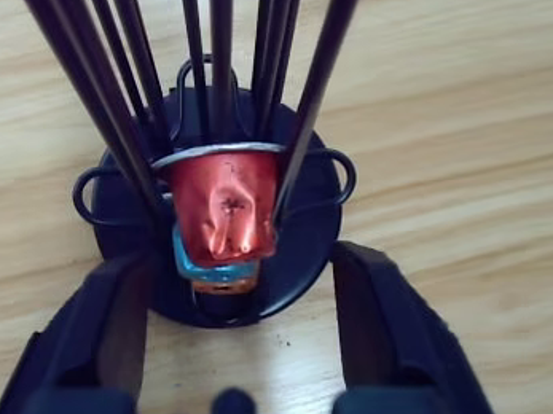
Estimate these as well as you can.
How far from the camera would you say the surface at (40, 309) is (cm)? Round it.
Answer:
Looks like 19 centimetres.
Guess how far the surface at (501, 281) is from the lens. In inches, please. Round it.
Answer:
Depth: 9 inches.
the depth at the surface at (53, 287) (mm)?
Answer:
Somewhere near 198 millimetres.
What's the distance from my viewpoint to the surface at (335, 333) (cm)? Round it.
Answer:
Roughly 21 centimetres.
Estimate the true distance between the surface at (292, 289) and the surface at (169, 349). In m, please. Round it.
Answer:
About 0.06 metres.
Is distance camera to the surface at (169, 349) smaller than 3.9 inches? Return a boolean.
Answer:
false
